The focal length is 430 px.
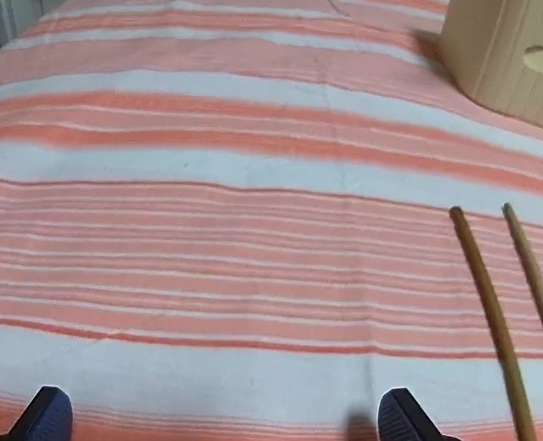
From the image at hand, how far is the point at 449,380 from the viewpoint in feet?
0.446

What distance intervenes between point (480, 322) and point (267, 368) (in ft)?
0.295

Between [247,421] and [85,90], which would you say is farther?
[85,90]

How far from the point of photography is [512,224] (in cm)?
20.3

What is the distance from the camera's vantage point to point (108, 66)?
277mm

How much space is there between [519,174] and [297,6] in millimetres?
293

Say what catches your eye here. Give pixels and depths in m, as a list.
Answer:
- striped tablecloth (157,206): 0.180 m

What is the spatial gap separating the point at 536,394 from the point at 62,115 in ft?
0.902

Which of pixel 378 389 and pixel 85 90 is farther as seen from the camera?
pixel 85 90

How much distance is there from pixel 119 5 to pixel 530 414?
475 millimetres

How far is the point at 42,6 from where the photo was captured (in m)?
0.598

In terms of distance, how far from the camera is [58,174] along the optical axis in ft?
0.627

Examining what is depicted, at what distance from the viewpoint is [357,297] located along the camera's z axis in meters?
0.158

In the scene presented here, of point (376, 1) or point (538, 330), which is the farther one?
point (376, 1)

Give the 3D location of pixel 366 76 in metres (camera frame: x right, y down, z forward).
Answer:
(0.071, -0.107, 0.301)

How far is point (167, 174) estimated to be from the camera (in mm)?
197

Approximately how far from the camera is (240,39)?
0.328 meters

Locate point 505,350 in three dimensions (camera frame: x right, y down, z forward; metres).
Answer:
(0.093, 0.047, 0.146)
